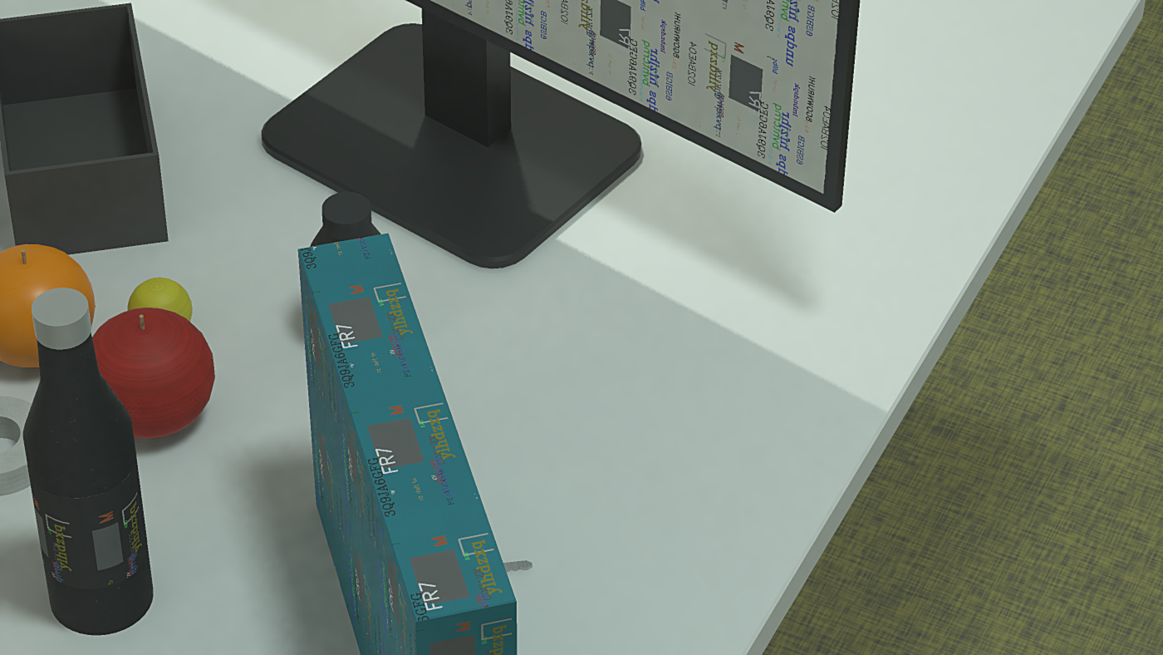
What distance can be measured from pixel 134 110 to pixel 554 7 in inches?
13.45

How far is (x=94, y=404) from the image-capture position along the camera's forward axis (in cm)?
169.3

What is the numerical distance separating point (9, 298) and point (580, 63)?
1.263 ft

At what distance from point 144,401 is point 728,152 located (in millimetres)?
390

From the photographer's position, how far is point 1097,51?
7.205ft

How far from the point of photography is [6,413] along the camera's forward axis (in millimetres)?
1900

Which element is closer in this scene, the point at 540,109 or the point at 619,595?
the point at 619,595

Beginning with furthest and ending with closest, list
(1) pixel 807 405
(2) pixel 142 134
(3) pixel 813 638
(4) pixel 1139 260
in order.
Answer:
(4) pixel 1139 260 → (3) pixel 813 638 → (2) pixel 142 134 → (1) pixel 807 405

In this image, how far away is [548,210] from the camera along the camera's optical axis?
2.053 meters

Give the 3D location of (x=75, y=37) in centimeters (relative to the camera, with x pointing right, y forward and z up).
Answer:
(-34.3, 211.2, 19.6)

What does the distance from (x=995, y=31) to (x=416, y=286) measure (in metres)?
0.482

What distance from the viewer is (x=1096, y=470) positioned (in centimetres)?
303.4

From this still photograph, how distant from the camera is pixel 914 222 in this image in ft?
6.769

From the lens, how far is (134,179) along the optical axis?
6.567ft

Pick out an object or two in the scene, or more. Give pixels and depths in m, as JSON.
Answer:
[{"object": "monitor", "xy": [548, 150], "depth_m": 2.098}, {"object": "bottle", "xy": [84, 478], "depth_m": 1.708}]

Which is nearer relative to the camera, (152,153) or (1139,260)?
(152,153)

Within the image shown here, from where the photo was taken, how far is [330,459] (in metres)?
1.760

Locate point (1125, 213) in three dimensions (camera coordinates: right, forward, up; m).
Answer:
(0.576, 3.309, 0.121)
